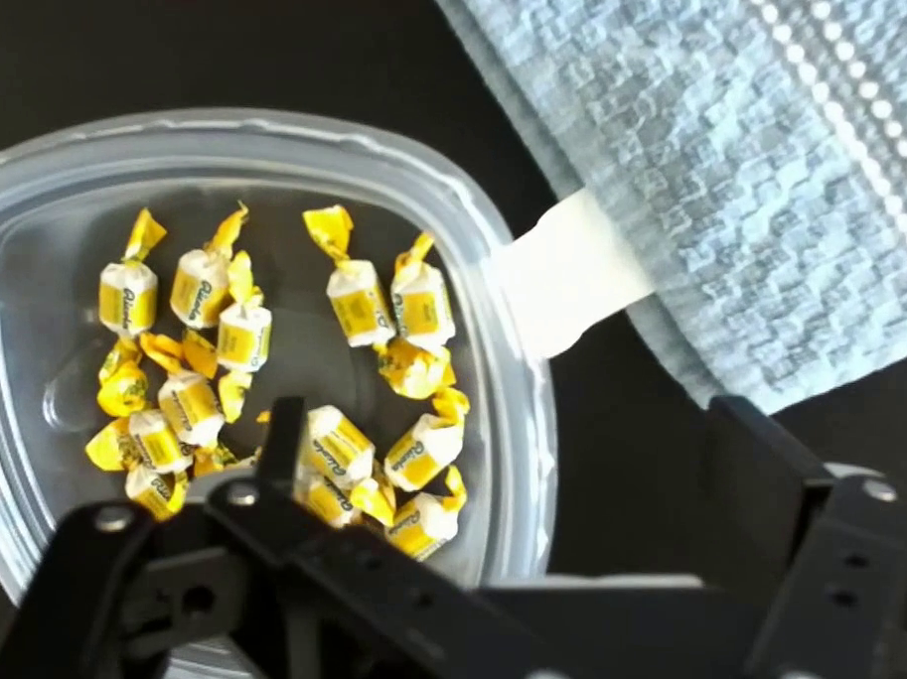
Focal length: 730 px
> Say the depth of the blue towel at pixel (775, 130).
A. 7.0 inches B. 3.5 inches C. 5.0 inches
A
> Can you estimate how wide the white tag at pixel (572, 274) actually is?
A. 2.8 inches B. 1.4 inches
B
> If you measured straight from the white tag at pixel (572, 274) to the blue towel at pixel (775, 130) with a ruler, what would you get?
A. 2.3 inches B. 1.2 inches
A
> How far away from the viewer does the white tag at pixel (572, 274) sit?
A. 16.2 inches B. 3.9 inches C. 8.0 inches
C
